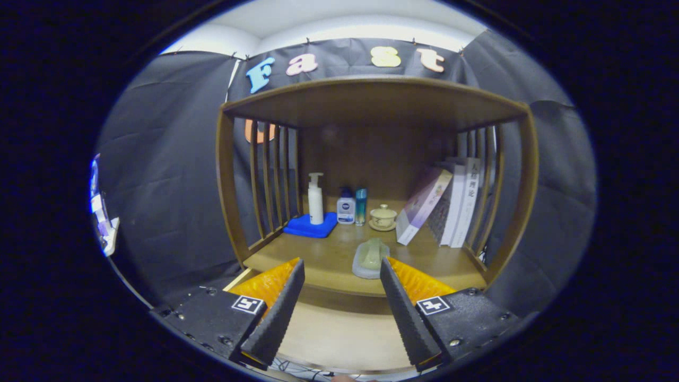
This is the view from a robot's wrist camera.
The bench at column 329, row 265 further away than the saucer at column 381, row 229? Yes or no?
No
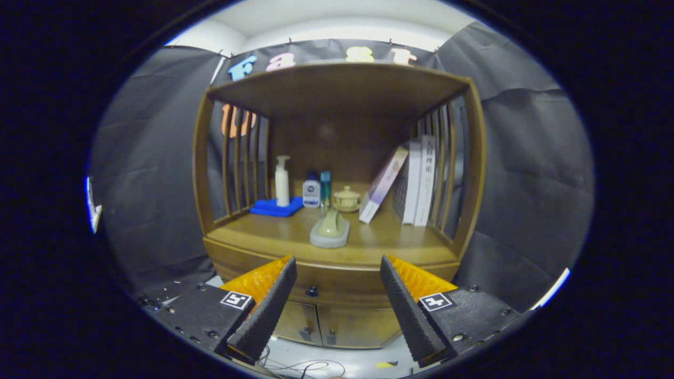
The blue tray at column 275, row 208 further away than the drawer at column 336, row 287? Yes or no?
Yes
